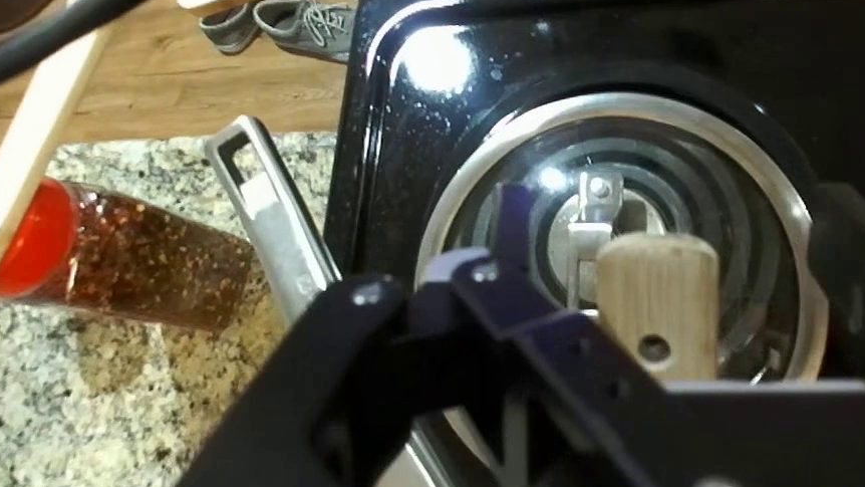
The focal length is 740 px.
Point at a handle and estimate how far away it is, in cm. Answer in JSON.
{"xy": [263, 194], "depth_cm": 25.6}
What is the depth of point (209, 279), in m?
0.40
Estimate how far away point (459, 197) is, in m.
0.34
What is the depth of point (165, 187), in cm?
47.1
